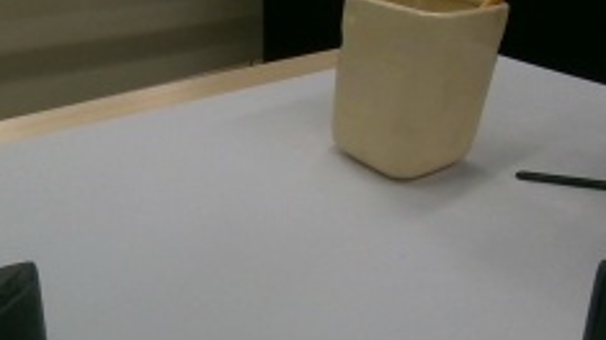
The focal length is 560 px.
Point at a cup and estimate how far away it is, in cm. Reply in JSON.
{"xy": [421, 32], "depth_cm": 32.2}
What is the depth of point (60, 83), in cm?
152.9
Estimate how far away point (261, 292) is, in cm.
28.0
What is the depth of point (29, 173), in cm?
37.0
